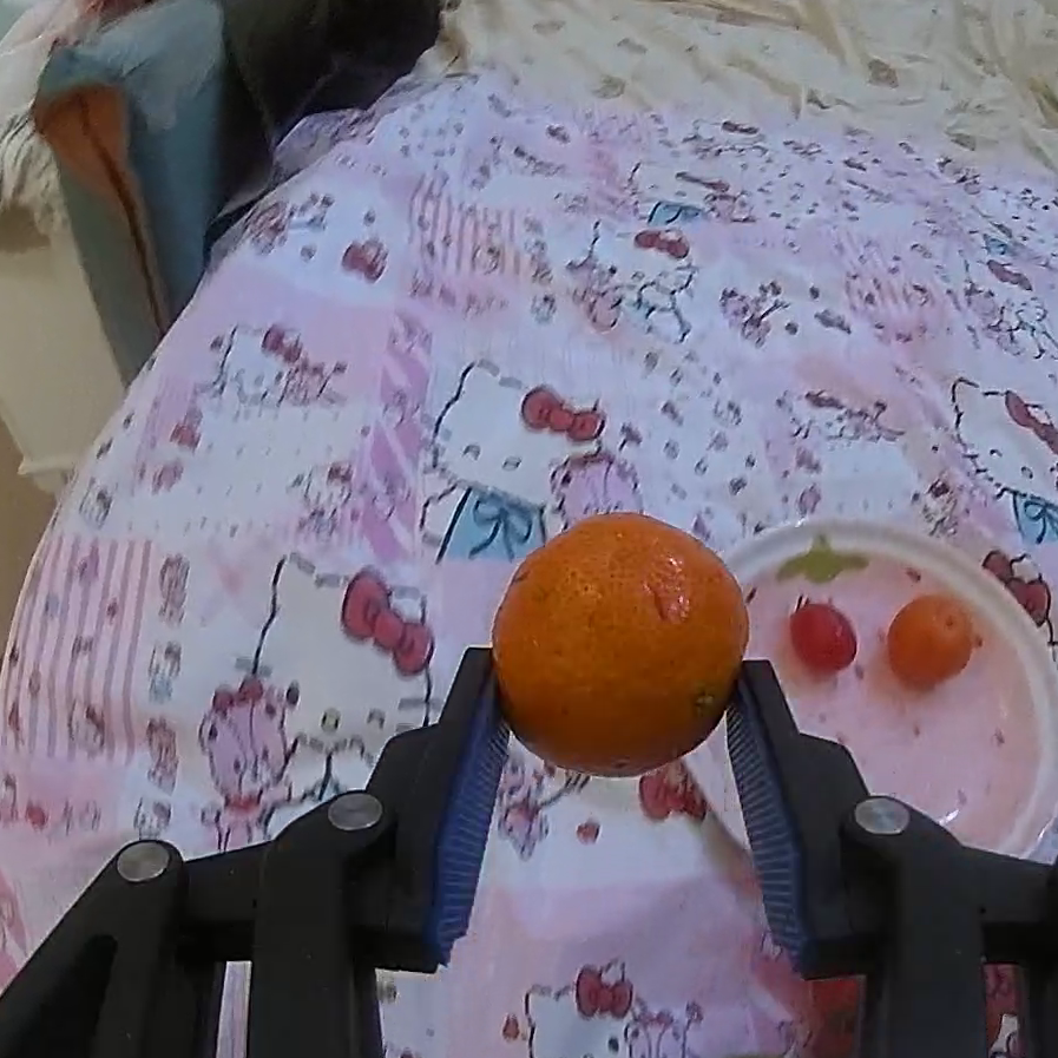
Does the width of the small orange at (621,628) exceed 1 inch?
yes
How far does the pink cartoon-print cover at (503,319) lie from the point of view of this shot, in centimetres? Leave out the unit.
43.4
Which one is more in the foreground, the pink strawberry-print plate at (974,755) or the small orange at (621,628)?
small orange
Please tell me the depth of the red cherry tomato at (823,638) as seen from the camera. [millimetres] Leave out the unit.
318
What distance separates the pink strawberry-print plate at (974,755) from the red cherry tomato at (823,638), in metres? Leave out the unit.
0.098
